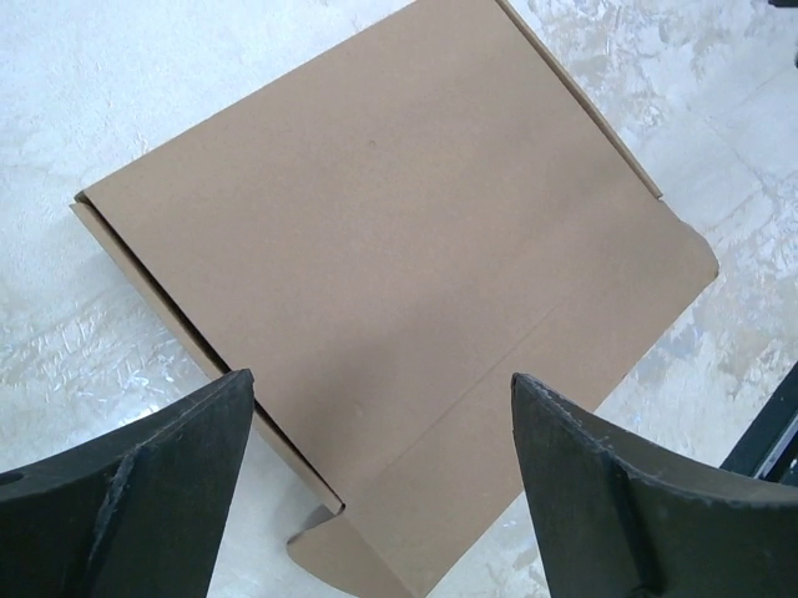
approach-axis distance from the gripper tips to the cardboard seen at (417, 223) ... 11.5 centimeters
lateral correction for the cardboard seen at (417, 223) ... right 1.4 centimeters
